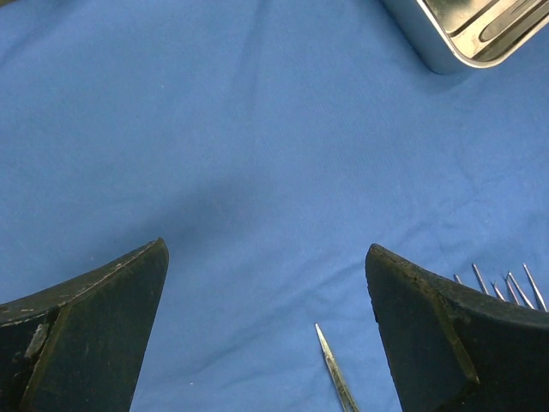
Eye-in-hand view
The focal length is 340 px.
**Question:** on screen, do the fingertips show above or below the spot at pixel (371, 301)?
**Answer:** Above

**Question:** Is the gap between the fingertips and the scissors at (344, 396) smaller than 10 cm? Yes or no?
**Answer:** No

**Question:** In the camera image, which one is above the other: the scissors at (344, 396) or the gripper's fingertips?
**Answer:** The gripper's fingertips

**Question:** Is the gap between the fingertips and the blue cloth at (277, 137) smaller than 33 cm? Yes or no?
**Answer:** Yes

